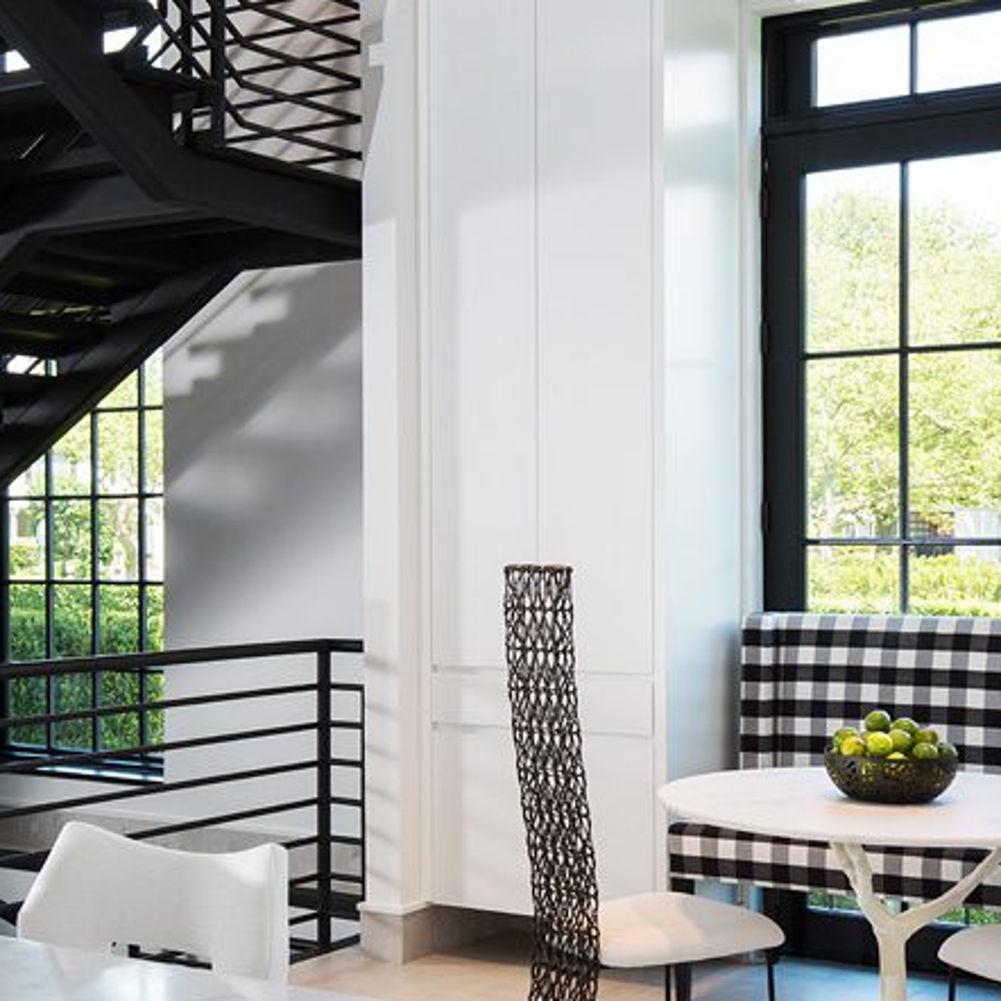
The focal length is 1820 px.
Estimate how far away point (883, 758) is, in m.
3.594
